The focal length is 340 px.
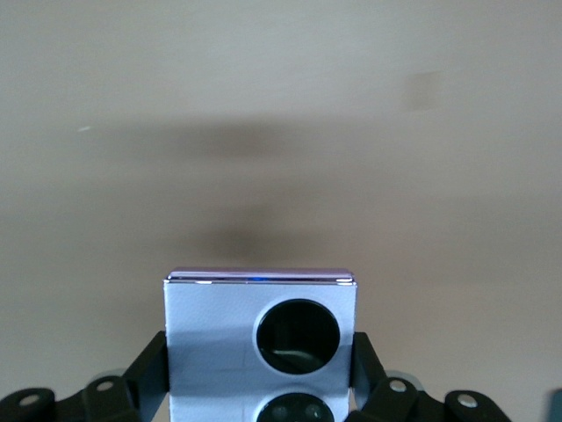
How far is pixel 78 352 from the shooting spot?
1.126 feet

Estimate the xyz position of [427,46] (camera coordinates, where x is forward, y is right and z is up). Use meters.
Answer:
(0.270, 0.115, 0.135)

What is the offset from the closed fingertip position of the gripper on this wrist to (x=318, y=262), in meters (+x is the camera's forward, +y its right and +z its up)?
(0.165, 0.044, 0.016)

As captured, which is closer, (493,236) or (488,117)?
(488,117)

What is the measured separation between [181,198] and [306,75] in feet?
0.483

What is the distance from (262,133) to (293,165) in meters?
0.038

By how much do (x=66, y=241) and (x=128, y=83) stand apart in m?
0.151

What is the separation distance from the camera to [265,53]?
0.263 metres

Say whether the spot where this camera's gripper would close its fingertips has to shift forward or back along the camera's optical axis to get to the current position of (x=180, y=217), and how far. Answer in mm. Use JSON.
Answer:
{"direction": "forward", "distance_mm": 139}

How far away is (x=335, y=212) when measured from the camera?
12.32 inches

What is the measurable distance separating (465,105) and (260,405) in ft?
0.924

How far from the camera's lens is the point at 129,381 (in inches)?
4.54

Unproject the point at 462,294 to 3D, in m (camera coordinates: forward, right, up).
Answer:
(0.356, 0.188, -0.084)

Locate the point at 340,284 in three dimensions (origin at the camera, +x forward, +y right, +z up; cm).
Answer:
(12.9, 2.1, -2.6)

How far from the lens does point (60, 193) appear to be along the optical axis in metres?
0.287

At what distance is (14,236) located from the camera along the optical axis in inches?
11.65

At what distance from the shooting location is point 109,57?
256 millimetres

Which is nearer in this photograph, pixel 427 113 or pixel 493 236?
pixel 427 113

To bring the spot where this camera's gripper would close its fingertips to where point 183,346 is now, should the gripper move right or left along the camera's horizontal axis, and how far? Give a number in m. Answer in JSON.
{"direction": "left", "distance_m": 0.029}

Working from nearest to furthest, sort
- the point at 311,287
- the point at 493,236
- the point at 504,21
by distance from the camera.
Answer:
the point at 311,287 → the point at 504,21 → the point at 493,236

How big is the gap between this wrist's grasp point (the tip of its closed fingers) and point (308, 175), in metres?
0.169

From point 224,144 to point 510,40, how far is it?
0.247 m

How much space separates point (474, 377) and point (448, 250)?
0.591 ft

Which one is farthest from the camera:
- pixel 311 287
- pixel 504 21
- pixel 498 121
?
pixel 498 121

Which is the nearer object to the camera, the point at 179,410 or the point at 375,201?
the point at 179,410

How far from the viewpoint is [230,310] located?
129 millimetres

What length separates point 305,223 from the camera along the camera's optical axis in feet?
1.031
